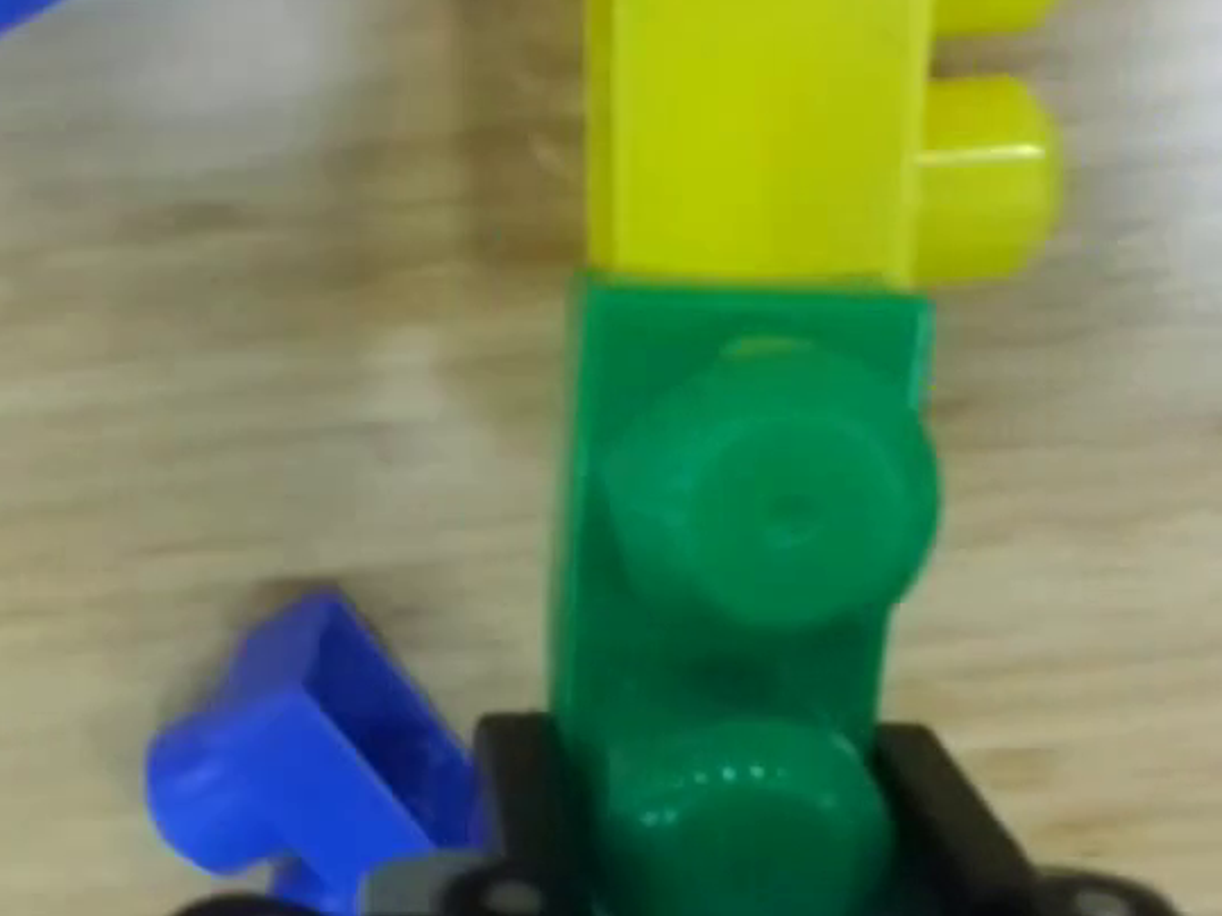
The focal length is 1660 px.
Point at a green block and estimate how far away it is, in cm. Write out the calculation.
Location: (756, 481)
Endpoints: (553, 615), (883, 645)
Apparent span = sqrt((883 - 553)^2 + (645 - 615)^2) = 331 px
Physical span: about 3.1 cm
Distance = focal length * physical span / apparent span = 1660 * 3.1 / 331 = 15.5 cm
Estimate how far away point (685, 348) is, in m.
0.154
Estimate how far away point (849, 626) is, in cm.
15.6
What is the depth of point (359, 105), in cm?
23.1
